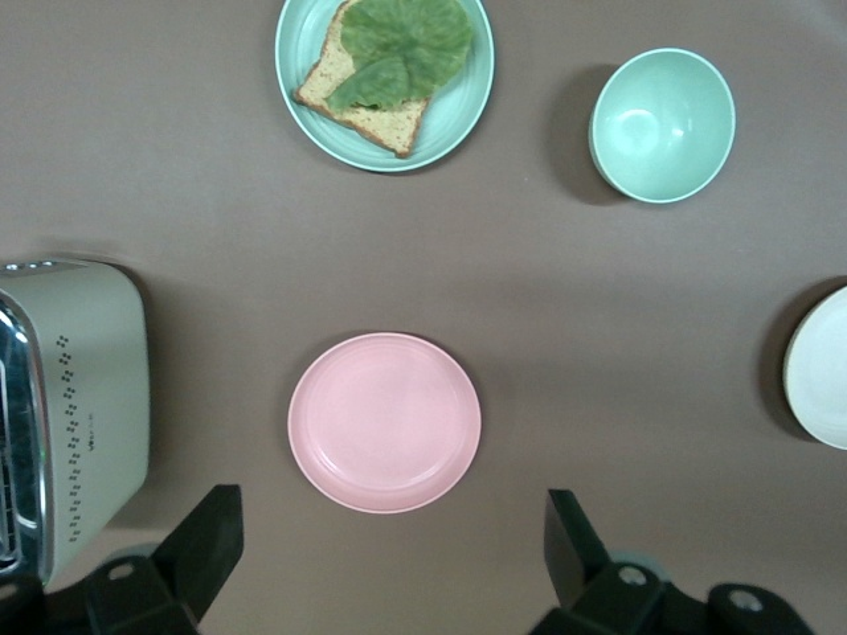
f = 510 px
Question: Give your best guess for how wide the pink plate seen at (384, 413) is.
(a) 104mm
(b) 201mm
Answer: (b)

